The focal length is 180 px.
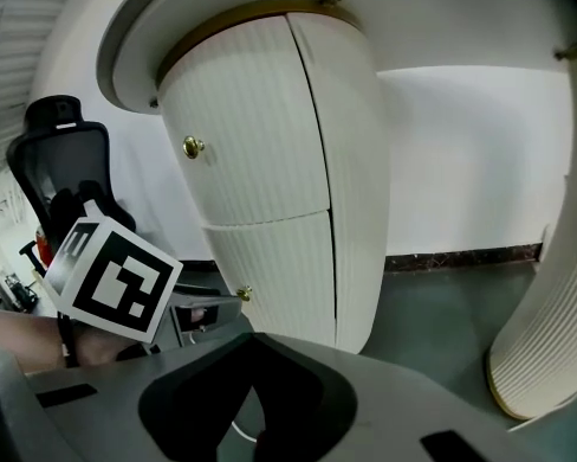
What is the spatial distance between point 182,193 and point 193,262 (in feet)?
1.408

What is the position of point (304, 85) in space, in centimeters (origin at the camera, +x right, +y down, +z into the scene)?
(1.9, -13.6, 14.6)

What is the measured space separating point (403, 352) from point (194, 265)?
3.527ft

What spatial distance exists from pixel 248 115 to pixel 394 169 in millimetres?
545

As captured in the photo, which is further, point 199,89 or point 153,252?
point 199,89

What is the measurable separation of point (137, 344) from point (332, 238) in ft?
0.751

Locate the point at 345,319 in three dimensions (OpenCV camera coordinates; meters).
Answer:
(0.108, 0.158, 0.303)

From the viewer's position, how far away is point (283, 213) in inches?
7.81

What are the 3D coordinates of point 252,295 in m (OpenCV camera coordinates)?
(-0.055, 0.102, 0.266)

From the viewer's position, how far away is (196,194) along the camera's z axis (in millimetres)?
229

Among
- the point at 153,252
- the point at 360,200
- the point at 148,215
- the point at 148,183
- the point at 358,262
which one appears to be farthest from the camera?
the point at 148,215

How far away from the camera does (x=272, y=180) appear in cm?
18.2

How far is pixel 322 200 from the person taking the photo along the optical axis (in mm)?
195

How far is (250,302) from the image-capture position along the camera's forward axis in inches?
10.89

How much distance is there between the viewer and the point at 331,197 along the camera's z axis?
198 mm

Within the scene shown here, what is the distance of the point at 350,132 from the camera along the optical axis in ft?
0.601

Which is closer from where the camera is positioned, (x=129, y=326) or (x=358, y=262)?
(x=129, y=326)

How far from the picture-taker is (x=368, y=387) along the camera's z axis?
51mm

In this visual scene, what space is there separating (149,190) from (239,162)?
0.935 metres

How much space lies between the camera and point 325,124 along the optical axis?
16.7 cm

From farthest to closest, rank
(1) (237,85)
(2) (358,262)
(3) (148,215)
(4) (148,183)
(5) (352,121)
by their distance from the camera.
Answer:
(3) (148,215)
(4) (148,183)
(2) (358,262)
(5) (352,121)
(1) (237,85)

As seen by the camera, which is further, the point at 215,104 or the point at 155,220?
the point at 155,220
